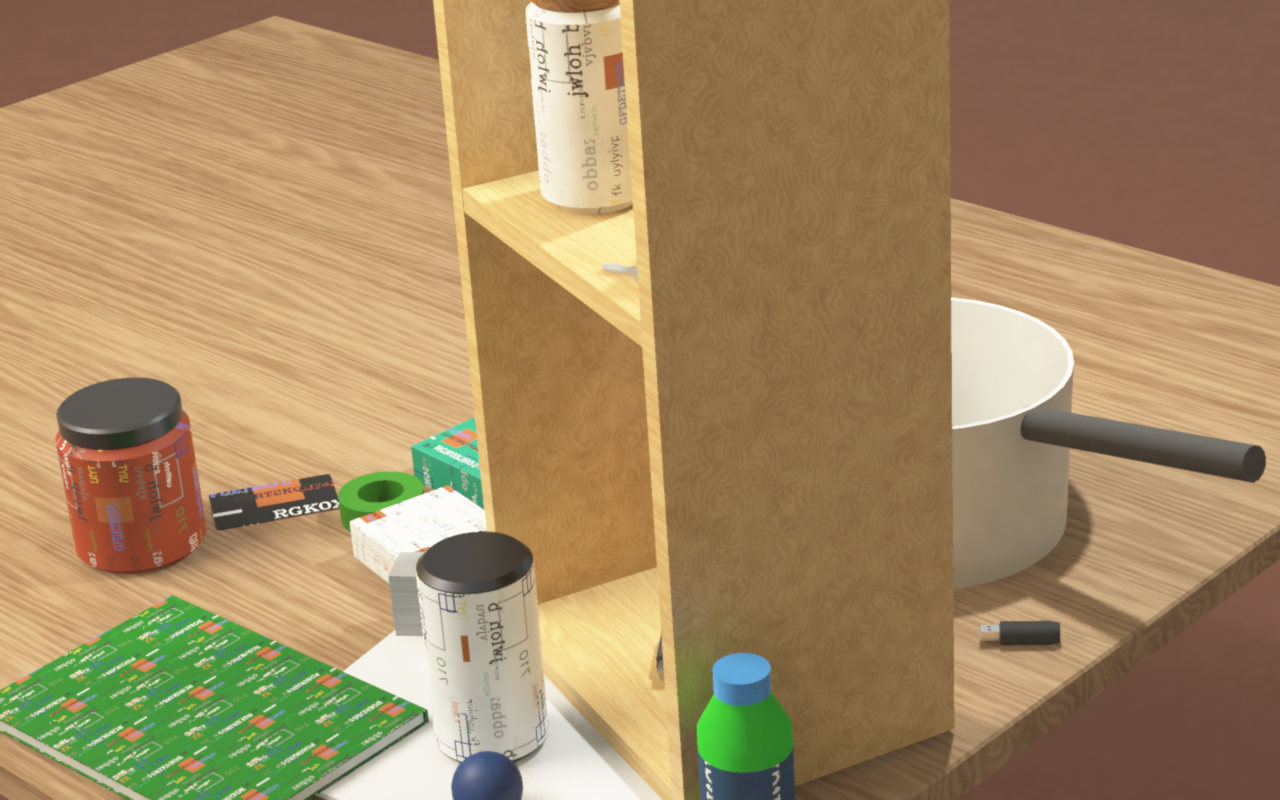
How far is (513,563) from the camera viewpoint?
4.632 ft

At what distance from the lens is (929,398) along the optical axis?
1.355 m

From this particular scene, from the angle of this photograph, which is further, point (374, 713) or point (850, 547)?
point (374, 713)

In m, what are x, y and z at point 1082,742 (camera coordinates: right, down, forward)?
(0.475, 0.368, 2.728)

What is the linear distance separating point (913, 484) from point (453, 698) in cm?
28.7

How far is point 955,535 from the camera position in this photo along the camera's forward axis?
1.582m

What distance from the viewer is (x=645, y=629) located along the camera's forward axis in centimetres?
154.7

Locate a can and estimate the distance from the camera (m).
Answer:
[483,645], 1.409 m

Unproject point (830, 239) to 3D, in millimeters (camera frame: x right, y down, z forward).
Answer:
(96, -81, 1285)

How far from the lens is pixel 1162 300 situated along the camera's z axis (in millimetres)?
1969

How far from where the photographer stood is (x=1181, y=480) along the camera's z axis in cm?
170.9

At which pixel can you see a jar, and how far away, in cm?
(130, 475), 164.4 cm

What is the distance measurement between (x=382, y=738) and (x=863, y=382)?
362mm

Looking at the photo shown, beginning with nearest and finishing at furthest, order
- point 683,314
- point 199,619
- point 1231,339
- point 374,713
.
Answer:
point 683,314
point 374,713
point 199,619
point 1231,339

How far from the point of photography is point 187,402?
75.26 inches

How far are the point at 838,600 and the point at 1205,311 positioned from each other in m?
0.678

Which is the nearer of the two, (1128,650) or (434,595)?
(434,595)

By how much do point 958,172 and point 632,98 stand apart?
3.081 meters

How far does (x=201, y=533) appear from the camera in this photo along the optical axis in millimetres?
1702
